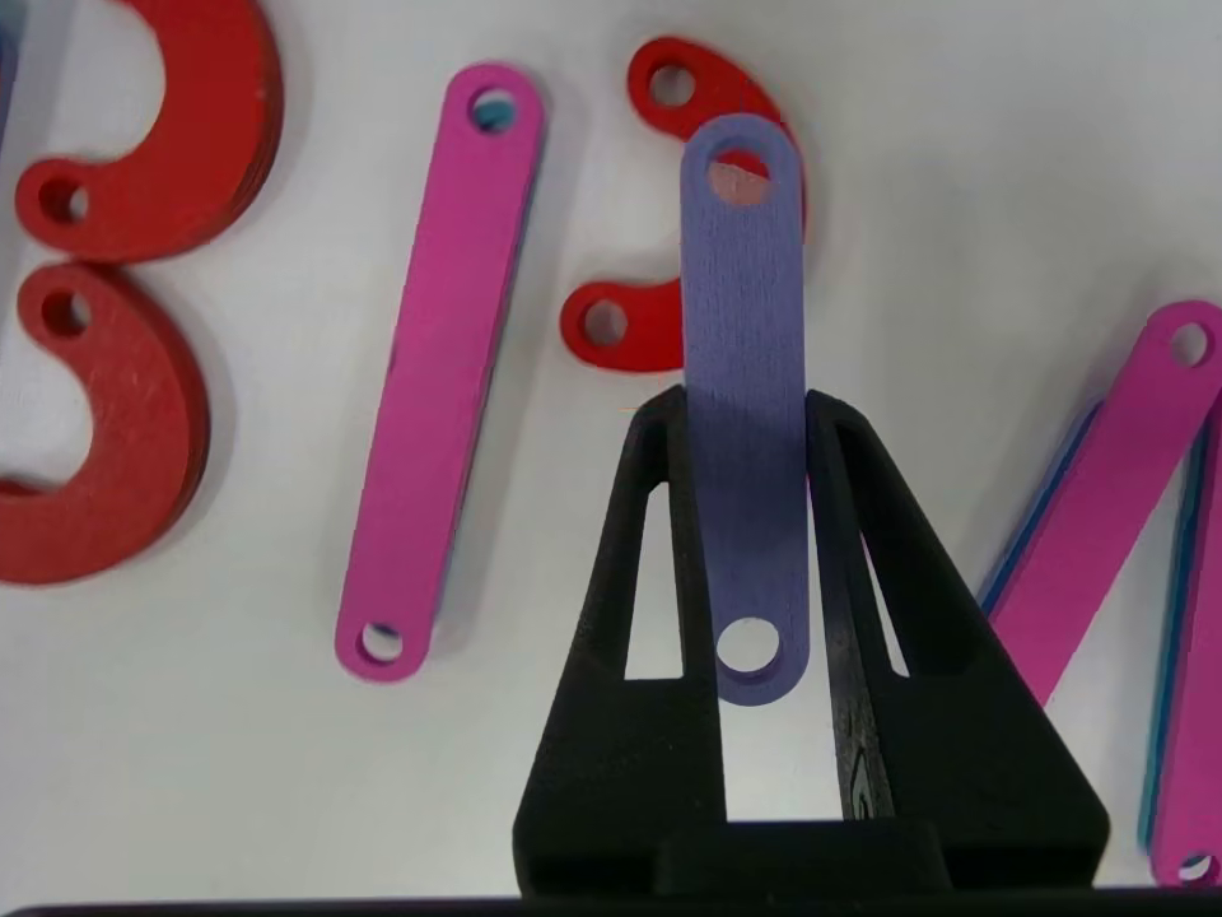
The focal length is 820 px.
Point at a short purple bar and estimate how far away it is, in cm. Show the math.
Pixel: (744, 383)
Edges: (687, 411), (804, 408)
Apparent size = √((804 − 687)² + (411 − 408)²) = 117 px
Physical size ≈ 1.8 cm
Distance = focal length × physical size / apparent size = 820 × 1.8 / 117 = 12.6 cm
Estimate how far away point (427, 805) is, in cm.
19.0
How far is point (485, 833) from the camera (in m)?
0.191
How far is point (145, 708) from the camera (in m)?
0.185
